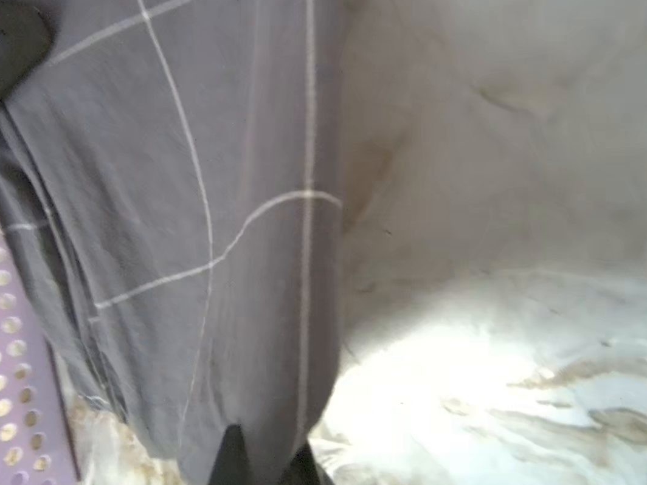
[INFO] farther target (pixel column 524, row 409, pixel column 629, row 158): pixel column 524, row 409
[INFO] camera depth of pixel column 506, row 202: 5.4 inches
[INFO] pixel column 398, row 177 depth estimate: 5.8 inches
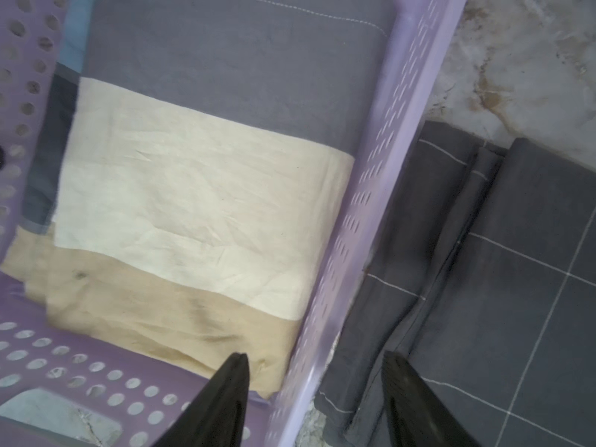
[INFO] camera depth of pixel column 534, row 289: 6.1 inches
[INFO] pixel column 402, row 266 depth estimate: 7.1 inches
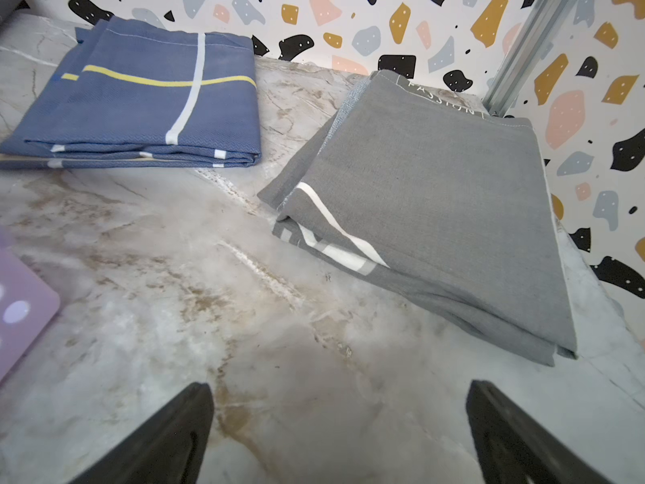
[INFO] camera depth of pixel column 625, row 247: 9.2 inches
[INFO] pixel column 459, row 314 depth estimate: 6.4 inches
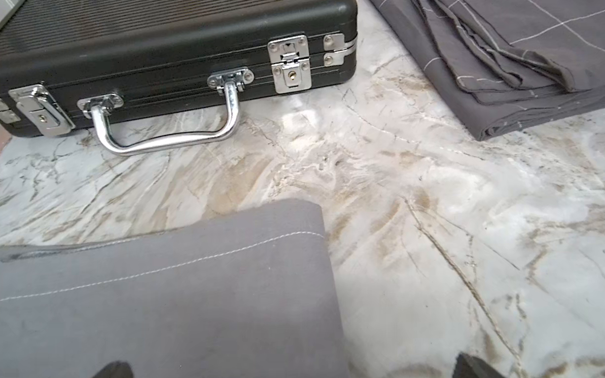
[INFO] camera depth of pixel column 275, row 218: 8.0 inches
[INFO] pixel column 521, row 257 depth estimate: 6.9 inches
